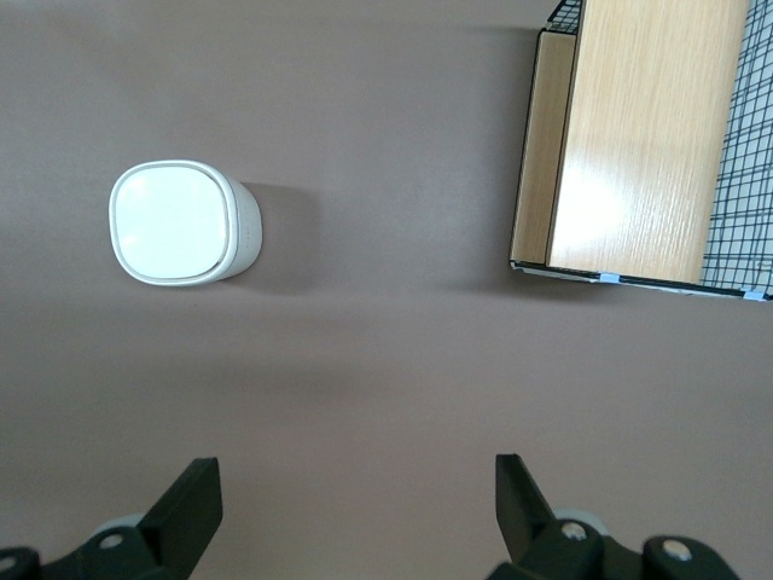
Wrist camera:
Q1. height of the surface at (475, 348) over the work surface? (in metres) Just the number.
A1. 0.000

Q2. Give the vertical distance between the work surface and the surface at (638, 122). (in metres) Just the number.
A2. 0.151

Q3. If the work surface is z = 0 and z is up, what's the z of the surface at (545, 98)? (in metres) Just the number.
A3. 0.017

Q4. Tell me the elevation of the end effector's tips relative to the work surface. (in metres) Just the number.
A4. 0.472

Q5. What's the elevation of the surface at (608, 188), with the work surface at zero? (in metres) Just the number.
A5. 0.151

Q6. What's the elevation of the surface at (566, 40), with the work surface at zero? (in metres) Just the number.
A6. 0.017

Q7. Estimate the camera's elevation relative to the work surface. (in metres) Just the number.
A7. 0.620

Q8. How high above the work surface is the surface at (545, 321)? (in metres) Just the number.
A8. 0.000

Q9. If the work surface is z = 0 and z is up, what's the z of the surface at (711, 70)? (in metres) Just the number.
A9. 0.151

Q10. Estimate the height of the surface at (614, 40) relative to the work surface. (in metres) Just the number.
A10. 0.151

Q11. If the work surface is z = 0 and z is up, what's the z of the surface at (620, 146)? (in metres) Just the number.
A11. 0.151

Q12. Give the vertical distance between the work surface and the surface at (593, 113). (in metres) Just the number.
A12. 0.151

